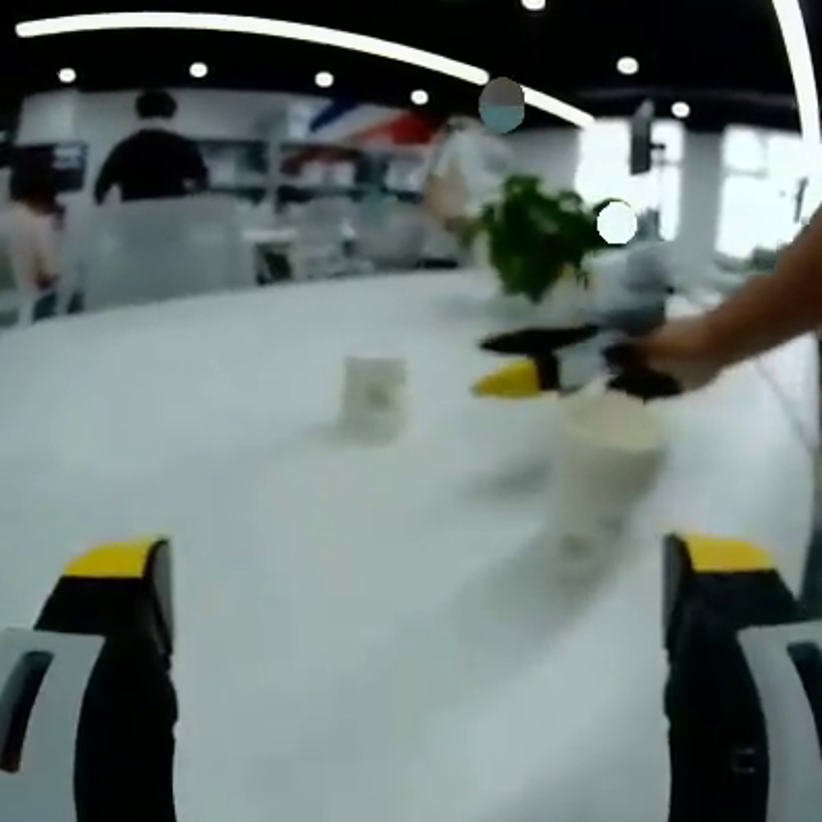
> Quick one: is the smaller-looking white cup seen at [375, 381] under 0.025 metres wide?
(1) No
(2) Yes
1
> Give me the direct distance from the green plant seen at [542, 232] to the smaller-looking white cup seen at [375, 381].
(1) 2.25 metres
(2) 0.50 metres
(3) 1.06 metres
2
